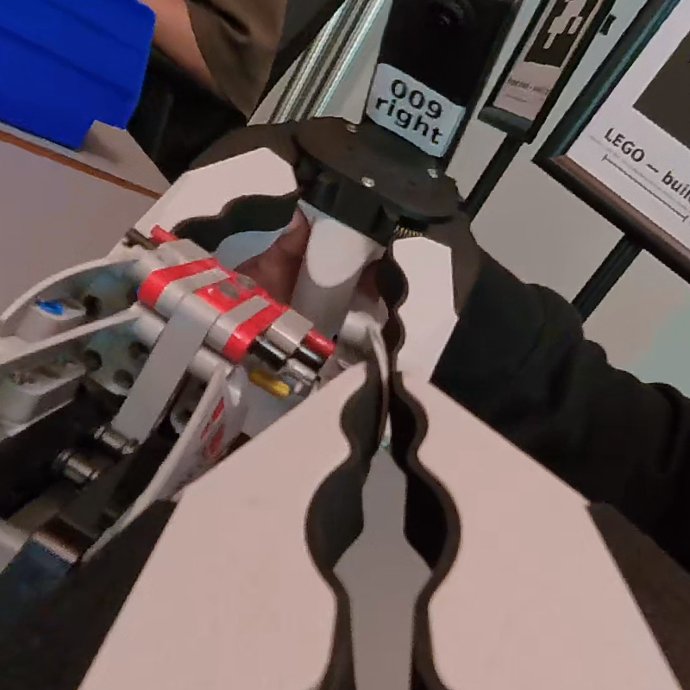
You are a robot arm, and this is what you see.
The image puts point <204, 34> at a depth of 947 mm.
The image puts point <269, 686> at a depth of 67 mm.
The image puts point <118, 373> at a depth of 146 mm.
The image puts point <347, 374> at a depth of 127 mm.
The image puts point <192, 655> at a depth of 72 mm.
